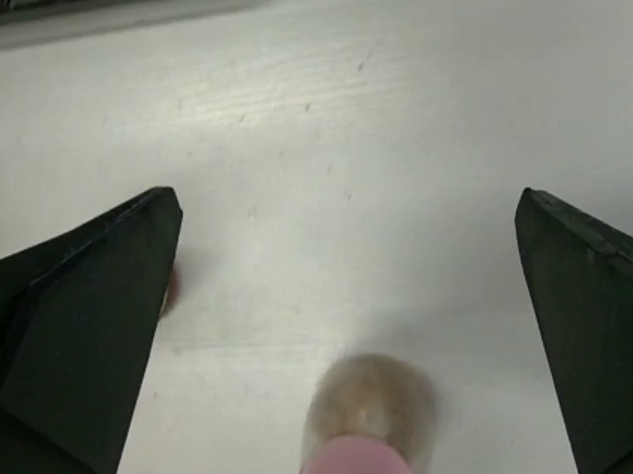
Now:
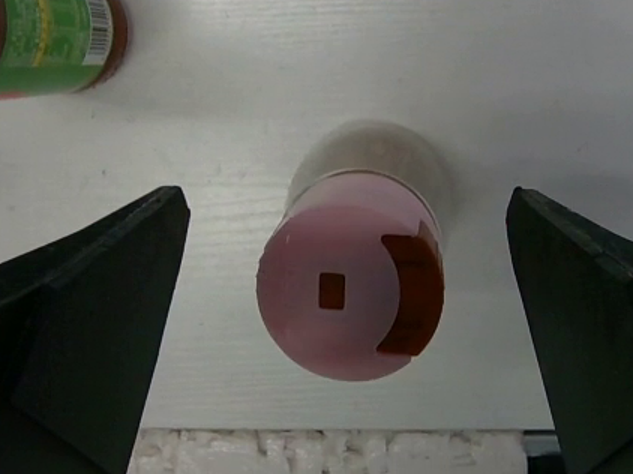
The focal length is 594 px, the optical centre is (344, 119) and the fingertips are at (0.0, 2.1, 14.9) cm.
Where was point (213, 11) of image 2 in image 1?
[242, 266]
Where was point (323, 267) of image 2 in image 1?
out of view
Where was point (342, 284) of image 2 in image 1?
out of view
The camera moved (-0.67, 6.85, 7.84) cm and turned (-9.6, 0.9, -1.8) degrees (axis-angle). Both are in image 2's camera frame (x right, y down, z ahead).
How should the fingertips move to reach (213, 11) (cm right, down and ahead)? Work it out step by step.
In image 1: (242, 266)
Lens distortion: small
With the camera's turn undone = (242, 266) rotated by (9.6, -0.9, 1.8) degrees = (232, 161)
Shift in y = 161 − 11 = 150 px
Pixels from centre = 161 − 119 = 42 px
Depth = (focal length × move down − pixels from centre × move ahead) / shift = (594 × 6.85 − 42 × 7.84) / 150 = (4068.9 − 329.28) / 150 = 3739.62 / 150 = 24.9 cm
Right of the camera = (x − centre x) × depth / focal length = (213 − 344) × 24.9 / 594 = -5.5 cm
Down from the camera = (y − centre y) × depth / focal length = (11 − 119) × 24.9 / 594 = -4.5 cm
From the fingertips = (right, down, depth) − fingertips = (-5.5, -4.5, 24.9) − (0.0, 2.1, 14.9) = (-5.5, -6.6, 10.0) cm
Between the fingers? no
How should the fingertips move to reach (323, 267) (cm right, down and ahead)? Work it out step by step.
In image 1: out of view, so can't triangulate
Depth by eye ≈ 14.2 cm
Right of the camera = (x − centre x) × depth / focal length = (323 − 344) × 14.2 / 594 = -0.5 cm
Down from the camera = (y − centre y) × depth / focal length = (267 − 119) × 14.2 / 594 = 3.5 cm
From the fingertips = (right, down, depth) − fingertips = (-0.5, 3.5, 14.2) − (0.0, 2.1, 14.9) = (-0.5, 1.4, -0.7) cm
Between the fingers? yes
